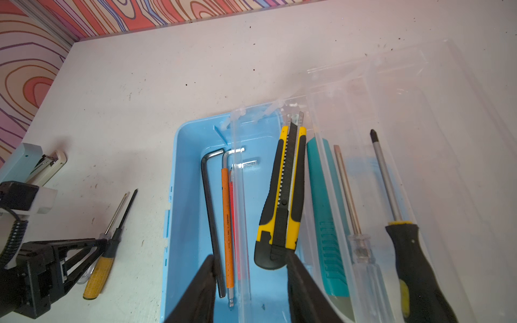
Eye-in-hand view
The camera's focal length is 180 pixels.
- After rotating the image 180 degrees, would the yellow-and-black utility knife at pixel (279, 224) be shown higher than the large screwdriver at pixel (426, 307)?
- no
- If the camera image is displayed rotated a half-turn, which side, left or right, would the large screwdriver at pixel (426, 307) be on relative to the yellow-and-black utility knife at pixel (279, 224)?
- left
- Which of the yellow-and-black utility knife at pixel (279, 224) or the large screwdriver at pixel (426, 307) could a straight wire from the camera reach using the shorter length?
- the large screwdriver
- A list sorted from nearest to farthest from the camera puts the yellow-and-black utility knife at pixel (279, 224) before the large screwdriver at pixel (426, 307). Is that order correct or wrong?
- wrong
